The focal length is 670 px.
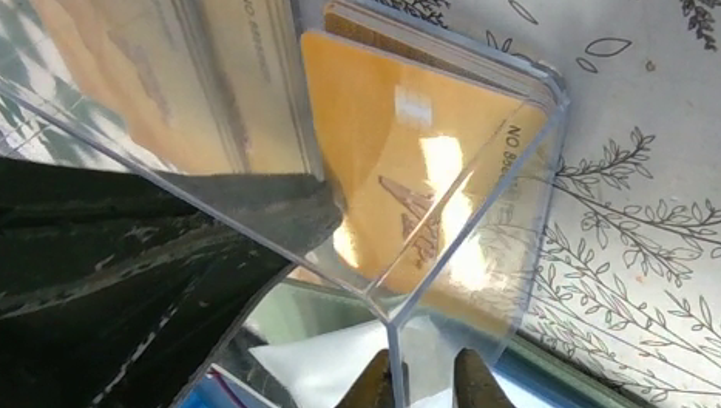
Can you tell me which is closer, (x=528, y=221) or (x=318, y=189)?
(x=528, y=221)

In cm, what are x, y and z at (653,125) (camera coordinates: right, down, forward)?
(5.4, -1.4, 11.9)

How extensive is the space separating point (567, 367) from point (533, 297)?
0.089ft

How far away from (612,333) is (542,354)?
0.033 m

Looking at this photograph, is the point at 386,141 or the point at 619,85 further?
the point at 386,141

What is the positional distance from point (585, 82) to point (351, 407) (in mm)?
73

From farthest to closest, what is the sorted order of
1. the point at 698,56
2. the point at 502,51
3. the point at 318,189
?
the point at 318,189
the point at 502,51
the point at 698,56

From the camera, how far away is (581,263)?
159 millimetres

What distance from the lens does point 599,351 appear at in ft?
0.575

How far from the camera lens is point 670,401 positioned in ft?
0.542

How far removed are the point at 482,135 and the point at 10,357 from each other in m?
0.109

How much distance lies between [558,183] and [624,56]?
3.7 cm

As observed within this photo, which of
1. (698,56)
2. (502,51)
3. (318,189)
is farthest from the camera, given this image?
(318,189)

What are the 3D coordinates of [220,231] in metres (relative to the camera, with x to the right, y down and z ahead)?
(-0.032, 0.007, 0.158)

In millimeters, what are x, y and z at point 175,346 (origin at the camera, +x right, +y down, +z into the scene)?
(-46, 36, 169)

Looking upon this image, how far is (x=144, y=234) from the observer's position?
148mm

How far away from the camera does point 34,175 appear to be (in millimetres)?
147

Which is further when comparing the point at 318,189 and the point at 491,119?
the point at 318,189

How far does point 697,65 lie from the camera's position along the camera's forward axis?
0.106 m

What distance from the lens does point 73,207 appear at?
0.145 m

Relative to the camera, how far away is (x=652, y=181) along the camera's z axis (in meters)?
0.127

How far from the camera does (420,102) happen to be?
145 millimetres

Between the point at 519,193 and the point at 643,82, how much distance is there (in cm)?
3.9
